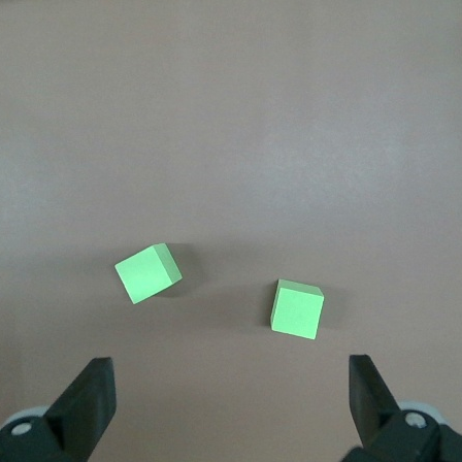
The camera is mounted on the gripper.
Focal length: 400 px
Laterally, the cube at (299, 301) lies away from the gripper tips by 2.7 inches to the right.
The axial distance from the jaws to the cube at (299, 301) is 14.3 inches.
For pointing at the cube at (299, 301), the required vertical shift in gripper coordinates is down.
